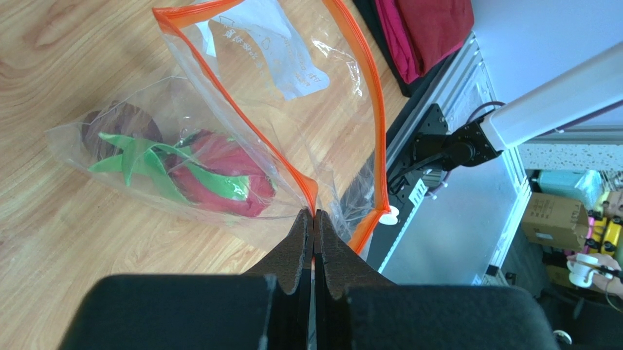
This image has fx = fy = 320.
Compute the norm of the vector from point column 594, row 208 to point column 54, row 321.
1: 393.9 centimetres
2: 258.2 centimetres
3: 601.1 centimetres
1

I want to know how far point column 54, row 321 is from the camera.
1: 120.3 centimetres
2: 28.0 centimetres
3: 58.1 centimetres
2

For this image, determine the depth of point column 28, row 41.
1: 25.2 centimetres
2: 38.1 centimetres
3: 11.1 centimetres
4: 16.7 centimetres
1

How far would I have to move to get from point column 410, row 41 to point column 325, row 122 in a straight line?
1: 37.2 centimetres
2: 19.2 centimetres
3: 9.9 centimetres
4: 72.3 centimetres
2

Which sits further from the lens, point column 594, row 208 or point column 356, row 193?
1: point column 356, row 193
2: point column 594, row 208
2

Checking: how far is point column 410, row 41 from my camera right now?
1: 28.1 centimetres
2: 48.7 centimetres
2

